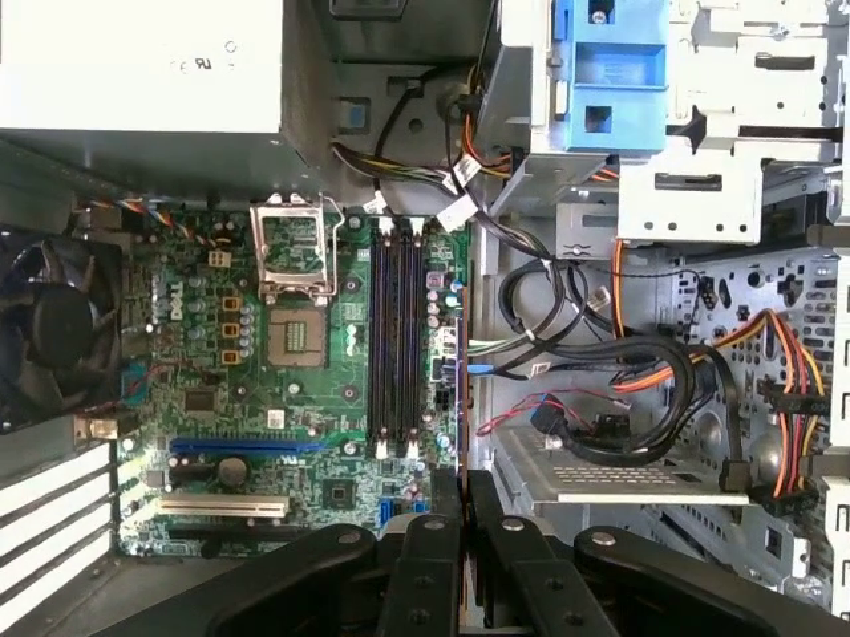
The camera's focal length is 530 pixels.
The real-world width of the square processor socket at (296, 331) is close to 0.04 metres.
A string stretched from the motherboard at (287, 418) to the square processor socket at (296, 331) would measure 0.06 metres.
